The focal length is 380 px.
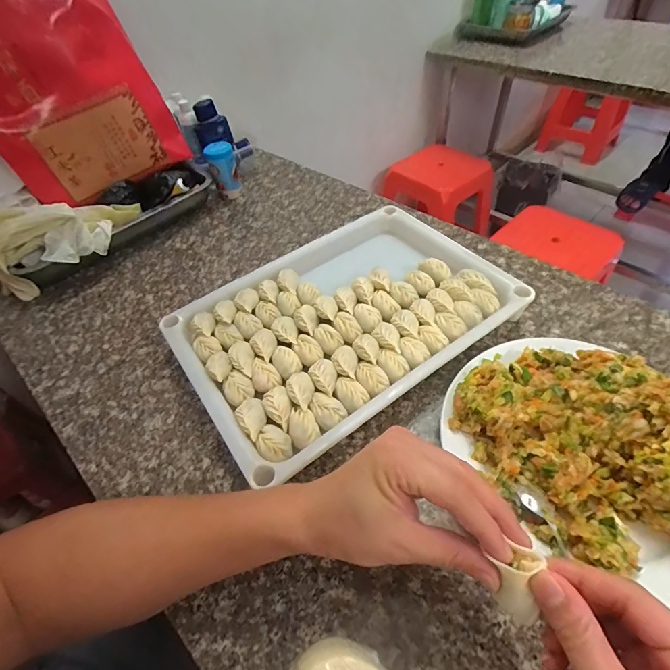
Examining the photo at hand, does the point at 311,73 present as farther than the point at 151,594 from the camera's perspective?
Yes

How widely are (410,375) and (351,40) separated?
3.913ft

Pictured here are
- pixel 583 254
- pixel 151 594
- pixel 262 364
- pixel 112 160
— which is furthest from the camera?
pixel 583 254

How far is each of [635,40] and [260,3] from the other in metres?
1.125

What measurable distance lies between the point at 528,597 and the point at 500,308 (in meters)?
0.302

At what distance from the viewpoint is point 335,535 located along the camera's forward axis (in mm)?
251

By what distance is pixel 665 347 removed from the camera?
433mm

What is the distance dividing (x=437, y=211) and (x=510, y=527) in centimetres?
115.3

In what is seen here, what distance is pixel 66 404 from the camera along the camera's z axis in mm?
455

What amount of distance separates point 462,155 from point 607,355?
3.833 feet

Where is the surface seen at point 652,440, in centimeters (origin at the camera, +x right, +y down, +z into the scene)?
(24.9, 8.2, 29.4)

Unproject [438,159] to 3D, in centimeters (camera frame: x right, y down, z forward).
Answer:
(35.5, -60.2, 128.7)

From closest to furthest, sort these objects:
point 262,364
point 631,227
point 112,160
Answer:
point 262,364
point 112,160
point 631,227

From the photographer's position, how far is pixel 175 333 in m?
0.456

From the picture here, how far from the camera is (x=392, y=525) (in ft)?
0.782

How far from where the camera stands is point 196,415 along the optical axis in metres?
0.428

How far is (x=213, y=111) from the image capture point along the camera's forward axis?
0.752 m

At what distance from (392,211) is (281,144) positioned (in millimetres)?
683

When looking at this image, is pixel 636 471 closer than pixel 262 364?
Yes

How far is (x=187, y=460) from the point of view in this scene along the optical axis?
0.395 metres

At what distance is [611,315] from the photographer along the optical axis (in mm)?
468

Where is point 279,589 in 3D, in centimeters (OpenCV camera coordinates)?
(-4.7, 21.3, 31.5)

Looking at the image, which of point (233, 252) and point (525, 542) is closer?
point (525, 542)
